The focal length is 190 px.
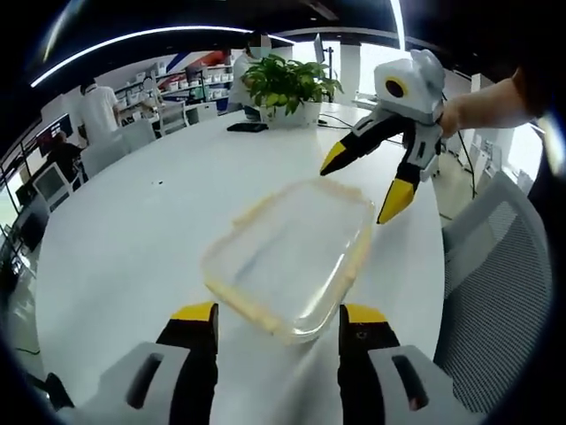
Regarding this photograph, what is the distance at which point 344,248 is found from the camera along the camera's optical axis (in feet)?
0.735

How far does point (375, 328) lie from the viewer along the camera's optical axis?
7.1cm

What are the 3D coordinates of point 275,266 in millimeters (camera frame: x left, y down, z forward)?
(5, 54, 210)

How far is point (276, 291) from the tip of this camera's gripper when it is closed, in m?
0.067

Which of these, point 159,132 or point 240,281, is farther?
point 159,132

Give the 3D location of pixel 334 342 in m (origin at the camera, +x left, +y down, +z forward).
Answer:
(-0.053, 0.118, 0.147)

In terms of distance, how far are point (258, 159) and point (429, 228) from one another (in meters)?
0.409

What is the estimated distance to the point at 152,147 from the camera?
0.668 metres

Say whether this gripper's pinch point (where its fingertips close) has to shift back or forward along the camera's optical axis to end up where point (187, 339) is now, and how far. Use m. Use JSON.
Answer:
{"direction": "back", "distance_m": 0.060}

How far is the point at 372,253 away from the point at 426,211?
0.639ft

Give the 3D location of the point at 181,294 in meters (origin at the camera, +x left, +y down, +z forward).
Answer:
(0.114, 0.087, 0.184)

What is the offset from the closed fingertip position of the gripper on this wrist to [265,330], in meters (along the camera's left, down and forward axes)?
(0.011, 0.056, 0.033)

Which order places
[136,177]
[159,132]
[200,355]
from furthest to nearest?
[159,132] → [136,177] → [200,355]

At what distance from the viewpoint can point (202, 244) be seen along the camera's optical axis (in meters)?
0.242

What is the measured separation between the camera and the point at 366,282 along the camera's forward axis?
19.6cm

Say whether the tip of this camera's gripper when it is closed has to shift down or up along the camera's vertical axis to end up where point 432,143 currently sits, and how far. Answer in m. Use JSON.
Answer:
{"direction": "up", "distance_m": 0.126}

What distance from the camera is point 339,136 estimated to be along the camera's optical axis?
0.611m

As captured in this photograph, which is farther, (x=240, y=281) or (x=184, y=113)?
(x=184, y=113)

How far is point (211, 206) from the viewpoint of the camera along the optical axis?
0.307 m

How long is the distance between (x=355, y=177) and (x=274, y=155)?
0.703 ft

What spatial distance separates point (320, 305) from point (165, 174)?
0.470 metres

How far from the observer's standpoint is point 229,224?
0.273 metres

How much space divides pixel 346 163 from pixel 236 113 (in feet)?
3.636

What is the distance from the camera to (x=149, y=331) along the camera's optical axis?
0.466 ft

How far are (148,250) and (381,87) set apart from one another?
377mm

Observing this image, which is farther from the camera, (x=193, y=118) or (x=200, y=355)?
(x=193, y=118)

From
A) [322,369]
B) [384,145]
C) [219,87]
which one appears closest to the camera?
[322,369]
